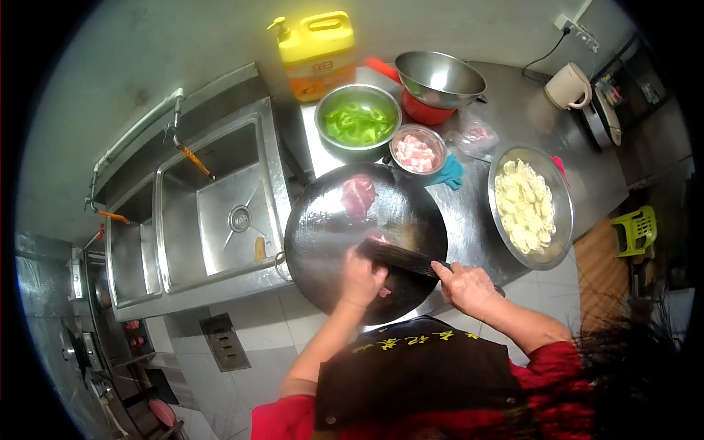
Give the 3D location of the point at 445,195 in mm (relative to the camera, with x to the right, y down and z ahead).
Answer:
(233, -92, 565)

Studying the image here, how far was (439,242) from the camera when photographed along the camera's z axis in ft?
1.669

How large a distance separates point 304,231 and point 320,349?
0.264 meters

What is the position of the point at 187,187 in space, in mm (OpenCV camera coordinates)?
(-746, -186, 767)

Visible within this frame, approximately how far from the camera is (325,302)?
1.573ft

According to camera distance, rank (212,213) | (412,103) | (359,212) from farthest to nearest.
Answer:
(212,213)
(412,103)
(359,212)

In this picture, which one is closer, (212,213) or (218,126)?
(218,126)

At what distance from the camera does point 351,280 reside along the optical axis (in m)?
0.421

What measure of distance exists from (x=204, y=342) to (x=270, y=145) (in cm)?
145.3

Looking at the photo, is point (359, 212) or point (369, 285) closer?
point (369, 285)

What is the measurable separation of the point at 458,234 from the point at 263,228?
686mm

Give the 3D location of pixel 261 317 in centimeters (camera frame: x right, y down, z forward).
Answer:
(-59.6, 53.9, 123.2)

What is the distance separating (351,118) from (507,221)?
0.516 metres

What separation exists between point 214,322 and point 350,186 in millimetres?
1392

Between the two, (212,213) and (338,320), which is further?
(212,213)

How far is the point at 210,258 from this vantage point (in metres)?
0.768

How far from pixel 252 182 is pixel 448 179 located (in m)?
0.734

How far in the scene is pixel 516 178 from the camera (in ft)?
1.747

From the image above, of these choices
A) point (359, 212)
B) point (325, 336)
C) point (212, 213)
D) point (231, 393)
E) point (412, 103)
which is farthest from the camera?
point (231, 393)

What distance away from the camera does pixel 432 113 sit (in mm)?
562

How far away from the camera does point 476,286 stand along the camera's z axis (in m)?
0.329

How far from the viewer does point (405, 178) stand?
1.719 feet

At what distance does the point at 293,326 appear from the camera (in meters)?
1.252
